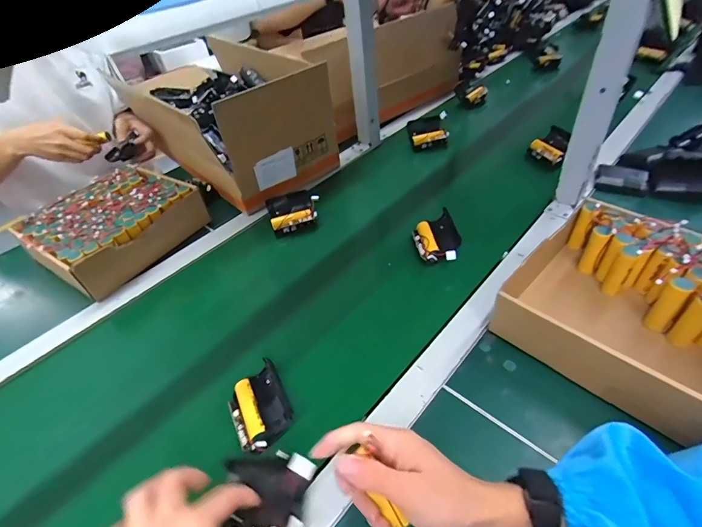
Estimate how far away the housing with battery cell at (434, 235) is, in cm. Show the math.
Edge pixels: (428, 220), (448, 260)
True size ~ 6.8 cm
Apparent size = sqrt((448 - 428)**2 + (260 - 220)**2) = 45 px
Focal length ~ 380 px
Distance = focal length * true size / apparent size = 380 * 6.8 / 45 = 57.4 cm
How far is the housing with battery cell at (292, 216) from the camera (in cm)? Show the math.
Edge pixels: (268, 214), (319, 198)
True size ~ 9.6 cm
Apparent size = sqrt((319 - 268)**2 + (214 - 198)**2) = 53 px
Distance = focal length * true size / apparent size = 380 * 9.6 / 53 = 68.8 cm
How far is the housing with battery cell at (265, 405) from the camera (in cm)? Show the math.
Edge pixels: (267, 357), (245, 451)
True size ~ 10.5 cm
Apparent size = sqrt((267 - 245)**2 + (451 - 357)**2) = 97 px
Distance = focal length * true size / apparent size = 380 * 10.5 / 97 = 41.1 cm
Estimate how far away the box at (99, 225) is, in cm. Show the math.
Edge pixels: (60, 278), (191, 183)
True size ~ 28.7 cm
Apparent size = sqrt((191 - 60)**2 + (278 - 183)**2) = 162 px
Distance = focal length * true size / apparent size = 380 * 28.7 / 162 = 67.3 cm
